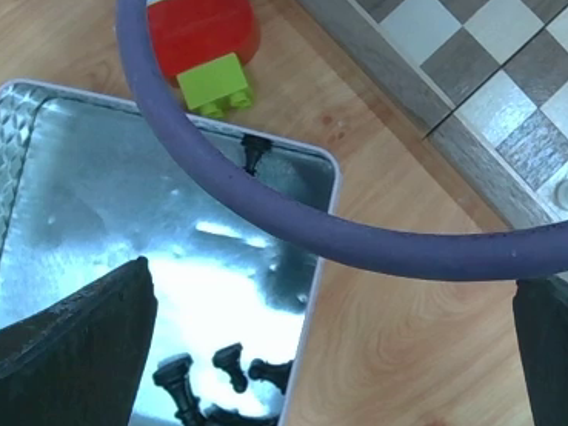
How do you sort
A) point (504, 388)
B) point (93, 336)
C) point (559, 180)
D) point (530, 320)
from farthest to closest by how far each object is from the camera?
1. point (504, 388)
2. point (559, 180)
3. point (530, 320)
4. point (93, 336)

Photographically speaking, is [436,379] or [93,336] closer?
[93,336]

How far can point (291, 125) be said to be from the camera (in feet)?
1.194

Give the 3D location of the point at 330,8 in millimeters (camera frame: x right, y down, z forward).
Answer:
(24, -105, 337)

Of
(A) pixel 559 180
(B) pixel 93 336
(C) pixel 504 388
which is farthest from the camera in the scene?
(C) pixel 504 388

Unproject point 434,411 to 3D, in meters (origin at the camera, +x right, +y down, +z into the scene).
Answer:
(0.081, 0.107, 0.354)

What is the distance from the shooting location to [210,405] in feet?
1.189

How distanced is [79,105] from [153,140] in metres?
0.045

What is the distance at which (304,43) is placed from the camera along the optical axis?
364mm

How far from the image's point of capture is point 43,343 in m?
0.099

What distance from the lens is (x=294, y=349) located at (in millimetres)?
357

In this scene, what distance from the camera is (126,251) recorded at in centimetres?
36.7

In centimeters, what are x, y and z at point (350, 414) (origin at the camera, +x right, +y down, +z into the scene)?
(3.6, 10.8, 35.8)

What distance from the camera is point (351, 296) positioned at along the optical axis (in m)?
0.359

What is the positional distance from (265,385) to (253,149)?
0.125 m

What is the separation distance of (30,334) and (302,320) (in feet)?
0.858

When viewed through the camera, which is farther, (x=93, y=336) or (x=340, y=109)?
(x=340, y=109)

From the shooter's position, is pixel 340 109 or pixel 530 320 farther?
pixel 340 109

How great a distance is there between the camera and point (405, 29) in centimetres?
33.3

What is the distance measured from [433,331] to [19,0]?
292 mm

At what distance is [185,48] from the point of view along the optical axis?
337mm

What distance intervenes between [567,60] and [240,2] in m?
0.168

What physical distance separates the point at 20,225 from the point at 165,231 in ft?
0.259
